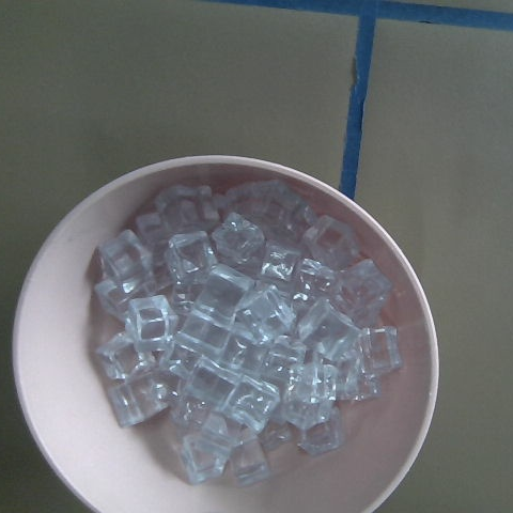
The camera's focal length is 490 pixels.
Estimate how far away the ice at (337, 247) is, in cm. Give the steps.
True size ≈ 2.9 cm
Opposite edges: (314, 224), (352, 262)
Apparent size = √((352 − 314)² + (262 − 224)²) = 54 px
Depth = focal length × true size ÷ apparent size = 490 × 2.9 ÷ 54 = 26.3 cm
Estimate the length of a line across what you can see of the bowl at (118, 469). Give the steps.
True size ≈ 19.6 cm
Opposite edges: (14, 334), (435, 334)
Apparent size = 435 − 14 = 421 px
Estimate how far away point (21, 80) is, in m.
0.310
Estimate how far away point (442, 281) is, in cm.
32.0
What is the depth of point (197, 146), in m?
0.313
